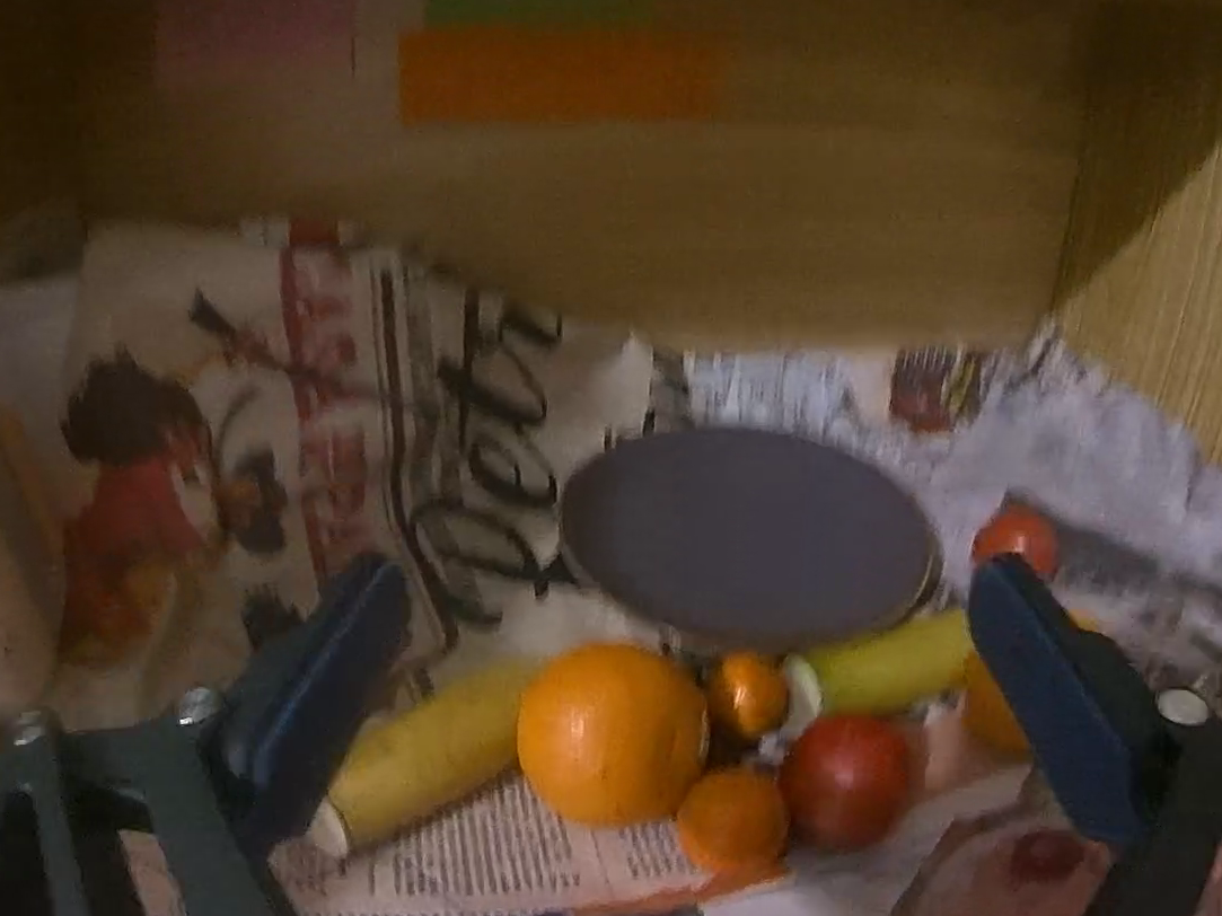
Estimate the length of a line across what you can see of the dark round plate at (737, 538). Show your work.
Actual size ≈ 18.9 cm
Edges: (561, 520), (934, 558)
Size in pixels = √((934 - 561)² + (558 - 520)²) = 375 px
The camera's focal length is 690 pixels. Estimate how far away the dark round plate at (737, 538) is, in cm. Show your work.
Depth = focal length × actual size / size in pixels = 690 × 18.9 / 375 = 34.8 cm
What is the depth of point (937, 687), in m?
0.25
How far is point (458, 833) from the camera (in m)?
0.19
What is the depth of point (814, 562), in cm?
34.1
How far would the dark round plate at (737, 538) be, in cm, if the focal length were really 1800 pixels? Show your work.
Depth = focal length × actual size / size in pixels = 1800 × 18.9 / 375 = 90.7 cm
